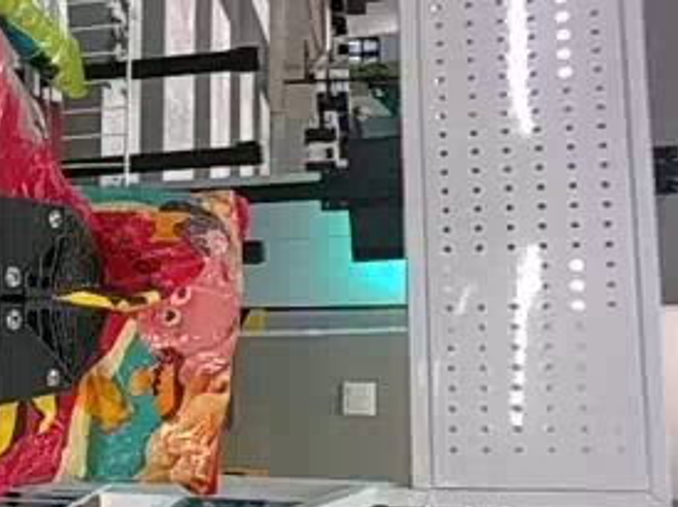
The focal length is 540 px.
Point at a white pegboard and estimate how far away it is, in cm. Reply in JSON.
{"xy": [548, 372], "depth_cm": 42.1}
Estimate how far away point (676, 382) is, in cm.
174.9
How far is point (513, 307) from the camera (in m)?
0.432
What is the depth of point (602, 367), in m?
0.415
